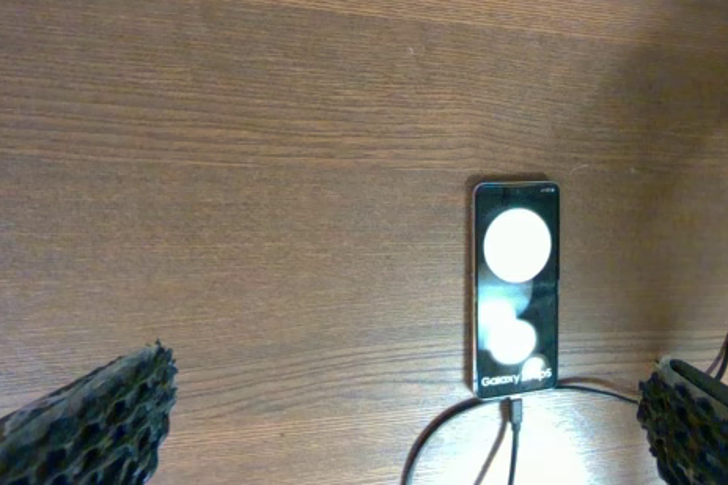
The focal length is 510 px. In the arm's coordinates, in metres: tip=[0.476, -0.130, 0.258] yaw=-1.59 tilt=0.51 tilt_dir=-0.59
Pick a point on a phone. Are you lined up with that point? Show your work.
Phone: at (514, 207)
Spot straight below the gripper: (303, 239)
Error right in the picture ≈ 0.153 m
Error up in the picture ≈ 0.022 m
Picture right, in the arm's axes = (cos(yaw), sin(yaw)) = (cos(-1.59), sin(-1.59)) = (-0.019, -1.000)
Picture up, in the arm's axes = (-sin(yaw), cos(yaw)) = (1.000, -0.019)
Move = error right × picture right + error up × picture up = 0.153 × (-0.019, -1.000) + 0.022 × (1.000, -0.019) = (0.019, -0.153) m
Goal = tip + move = (0.476, -0.130) + (0.019, -0.153) = (0.495, -0.283) m
Distance to move = √(0.019² + (-0.153)²) = 0.154 m
Lined up (within 0.02 m)? 0.154 ≥ 0.02, so no
